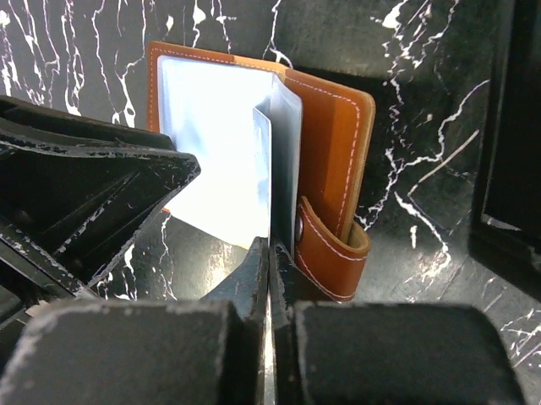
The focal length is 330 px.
depth of the point at [163, 199] (cm) = 16.4
the point at [208, 245] camera range (cm) = 22.0
the point at [169, 224] rearward offset from the point at [280, 42] (cm) = 8.3
